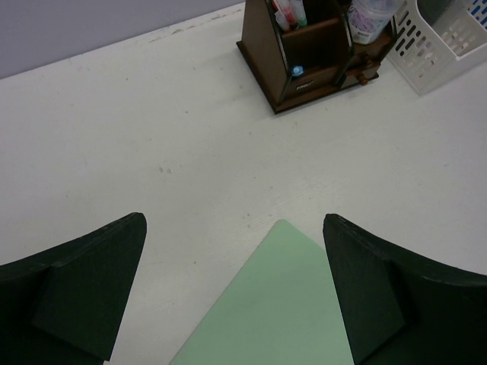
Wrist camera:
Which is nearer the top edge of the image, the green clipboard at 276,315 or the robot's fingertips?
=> the robot's fingertips
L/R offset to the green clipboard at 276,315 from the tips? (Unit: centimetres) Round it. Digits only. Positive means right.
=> 4
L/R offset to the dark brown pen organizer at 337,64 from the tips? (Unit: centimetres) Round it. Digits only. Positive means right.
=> 14
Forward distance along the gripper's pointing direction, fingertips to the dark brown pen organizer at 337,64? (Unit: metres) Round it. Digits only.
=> 0.33
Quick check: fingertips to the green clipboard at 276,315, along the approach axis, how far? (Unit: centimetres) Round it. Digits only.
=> 3
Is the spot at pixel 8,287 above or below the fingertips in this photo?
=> below
